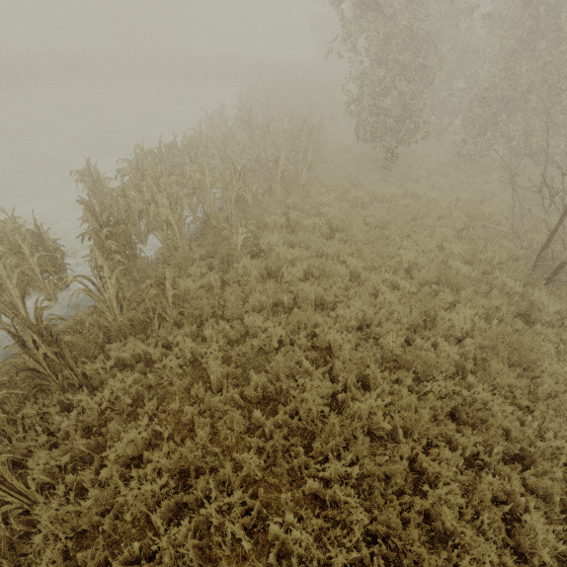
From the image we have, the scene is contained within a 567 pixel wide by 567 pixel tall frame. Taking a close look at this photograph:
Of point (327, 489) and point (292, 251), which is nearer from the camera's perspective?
point (327, 489)

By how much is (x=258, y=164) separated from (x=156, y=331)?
23.1 feet

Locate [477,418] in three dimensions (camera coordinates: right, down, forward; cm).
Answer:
(296, 206, 470)

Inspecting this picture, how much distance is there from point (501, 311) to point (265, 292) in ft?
15.5

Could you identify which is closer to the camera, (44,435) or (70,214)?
(44,435)

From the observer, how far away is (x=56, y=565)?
3.40m

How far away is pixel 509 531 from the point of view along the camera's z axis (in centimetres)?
375

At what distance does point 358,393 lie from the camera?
5.01 metres

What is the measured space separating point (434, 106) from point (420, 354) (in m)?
14.6

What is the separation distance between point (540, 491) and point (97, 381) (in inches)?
256

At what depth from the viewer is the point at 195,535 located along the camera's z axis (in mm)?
3697

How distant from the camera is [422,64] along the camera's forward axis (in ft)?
34.7

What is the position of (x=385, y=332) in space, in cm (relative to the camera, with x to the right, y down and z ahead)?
(187, 90, 571)

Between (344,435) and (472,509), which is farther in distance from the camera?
(344,435)

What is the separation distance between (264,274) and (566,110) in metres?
12.4

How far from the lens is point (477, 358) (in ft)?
18.4

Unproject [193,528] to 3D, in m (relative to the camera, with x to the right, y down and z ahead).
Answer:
(-1.03, 2.82, 3.57)

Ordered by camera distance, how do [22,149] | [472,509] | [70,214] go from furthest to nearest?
[22,149] → [70,214] → [472,509]

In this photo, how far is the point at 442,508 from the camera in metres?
3.63

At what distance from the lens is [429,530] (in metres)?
3.75

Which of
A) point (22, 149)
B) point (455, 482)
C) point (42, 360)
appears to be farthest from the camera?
point (22, 149)

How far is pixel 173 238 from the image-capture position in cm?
783

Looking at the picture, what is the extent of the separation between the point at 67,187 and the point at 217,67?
22.7 metres
